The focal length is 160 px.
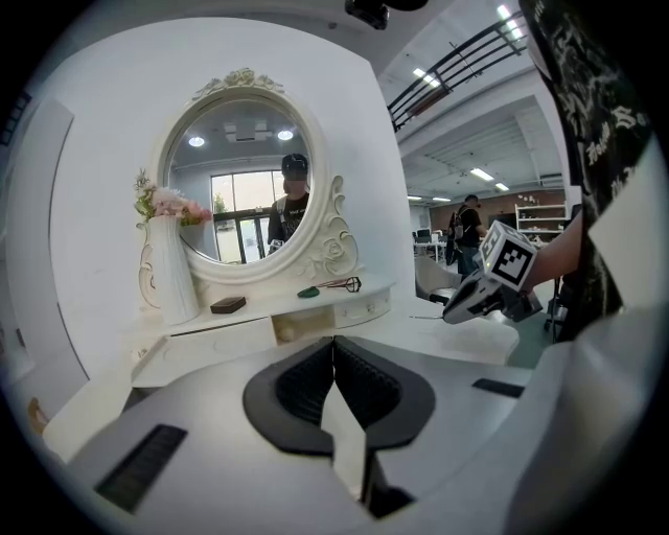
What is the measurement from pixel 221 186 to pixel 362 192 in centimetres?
44.7

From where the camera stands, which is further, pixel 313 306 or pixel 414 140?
pixel 414 140

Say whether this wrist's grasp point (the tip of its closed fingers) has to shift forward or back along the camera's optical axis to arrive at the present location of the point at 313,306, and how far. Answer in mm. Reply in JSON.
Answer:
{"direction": "forward", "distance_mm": 221}

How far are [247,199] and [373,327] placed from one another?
0.484 metres

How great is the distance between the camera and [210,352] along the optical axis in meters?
0.191

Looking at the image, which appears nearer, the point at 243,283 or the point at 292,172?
the point at 243,283

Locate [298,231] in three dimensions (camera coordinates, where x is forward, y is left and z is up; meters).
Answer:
(0.416, 0.094, 0.087)

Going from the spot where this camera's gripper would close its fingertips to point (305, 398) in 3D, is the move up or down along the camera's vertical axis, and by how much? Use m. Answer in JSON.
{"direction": "down", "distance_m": 0.023}

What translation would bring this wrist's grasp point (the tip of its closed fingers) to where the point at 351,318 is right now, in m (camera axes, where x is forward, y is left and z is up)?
(0.263, -0.037, -0.082)

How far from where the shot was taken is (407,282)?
640mm

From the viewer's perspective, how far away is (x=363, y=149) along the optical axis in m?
0.510

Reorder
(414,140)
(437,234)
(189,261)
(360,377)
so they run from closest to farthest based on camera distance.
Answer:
(360,377), (189,261), (414,140), (437,234)

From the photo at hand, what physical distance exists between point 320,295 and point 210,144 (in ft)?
1.794

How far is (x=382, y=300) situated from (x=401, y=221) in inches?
14.79

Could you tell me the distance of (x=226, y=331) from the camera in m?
0.254

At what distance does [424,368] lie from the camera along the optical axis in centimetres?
20.4

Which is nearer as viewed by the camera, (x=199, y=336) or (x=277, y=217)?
(x=199, y=336)

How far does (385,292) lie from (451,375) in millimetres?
250

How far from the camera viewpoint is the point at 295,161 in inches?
16.83

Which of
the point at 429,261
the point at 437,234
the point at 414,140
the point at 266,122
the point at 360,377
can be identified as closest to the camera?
the point at 360,377

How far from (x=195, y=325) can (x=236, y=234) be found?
25.4 centimetres

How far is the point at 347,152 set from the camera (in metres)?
0.483

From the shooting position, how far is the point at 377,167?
0.543m

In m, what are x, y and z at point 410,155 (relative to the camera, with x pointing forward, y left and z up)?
(2.453, -1.455, 2.053)

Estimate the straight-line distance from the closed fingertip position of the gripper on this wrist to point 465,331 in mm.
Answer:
330

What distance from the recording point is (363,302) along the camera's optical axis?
1.220ft

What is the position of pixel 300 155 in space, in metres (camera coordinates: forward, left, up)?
(0.429, 0.102, 0.339)
